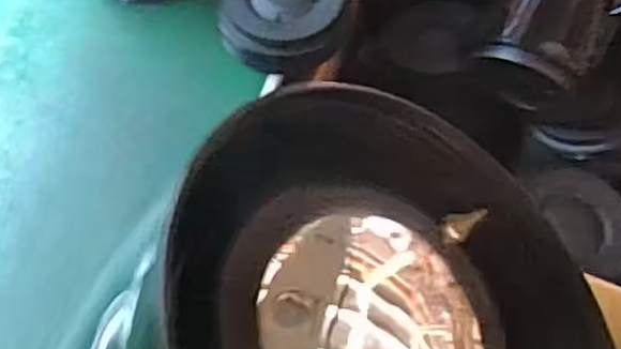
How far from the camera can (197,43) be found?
2.183 feet

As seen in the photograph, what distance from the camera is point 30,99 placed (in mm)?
634

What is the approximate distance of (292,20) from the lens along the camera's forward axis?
63.3 centimetres

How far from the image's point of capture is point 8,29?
2.130 feet

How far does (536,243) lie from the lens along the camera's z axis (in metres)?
0.22

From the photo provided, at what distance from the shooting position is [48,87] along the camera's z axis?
0.64 m

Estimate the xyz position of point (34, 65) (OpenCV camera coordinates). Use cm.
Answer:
(-25.6, -10.0, 64.2)

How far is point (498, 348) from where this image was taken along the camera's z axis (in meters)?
0.21

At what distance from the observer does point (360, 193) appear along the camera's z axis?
21.9 cm

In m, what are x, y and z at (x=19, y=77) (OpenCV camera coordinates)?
(-0.268, -0.089, 0.638)

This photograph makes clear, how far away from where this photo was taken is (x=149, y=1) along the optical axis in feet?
2.24
